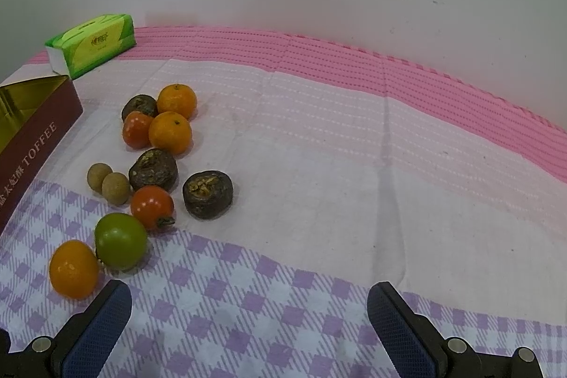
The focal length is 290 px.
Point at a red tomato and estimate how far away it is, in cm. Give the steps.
Location: (151, 204)
Endpoints: (152, 185), (152, 230)
Span in pixels = 230 - 185 = 45 px
Real span: about 3.1 cm
Distance from the camera = focal length * real span / span in pixels = 290 * 3.1 / 45 = 20.0 cm
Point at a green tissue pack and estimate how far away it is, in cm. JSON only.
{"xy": [91, 43], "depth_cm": 35.0}
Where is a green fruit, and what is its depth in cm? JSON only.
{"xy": [120, 234], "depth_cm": 16.5}
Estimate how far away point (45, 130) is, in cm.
24.5
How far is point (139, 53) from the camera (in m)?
0.401
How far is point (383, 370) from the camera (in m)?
0.139
